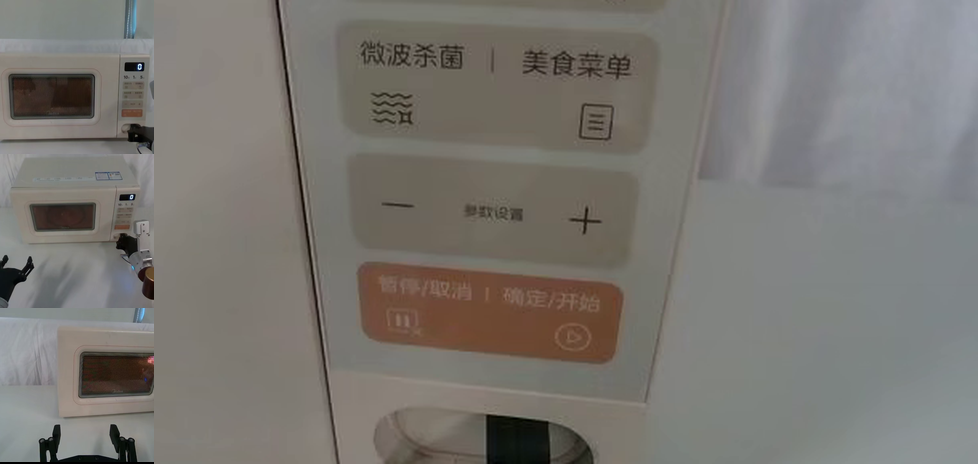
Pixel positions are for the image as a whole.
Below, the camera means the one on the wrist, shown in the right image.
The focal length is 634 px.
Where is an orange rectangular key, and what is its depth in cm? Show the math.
Pixel: (487, 310)
Endpoints: (360, 301), (618, 325)
Span in the image = sqrt((618 - 360)^2 + (325 - 301)^2) = 259 px
Real span ≈ 5.9 cm
Depth = focal length * real span / span in the image = 634 * 5.9 / 259 = 14.4 cm
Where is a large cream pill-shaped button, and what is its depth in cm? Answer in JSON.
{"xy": [430, 437], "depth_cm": 17.1}
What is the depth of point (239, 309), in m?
0.15
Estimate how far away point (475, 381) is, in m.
0.15
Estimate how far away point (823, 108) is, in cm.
45.8
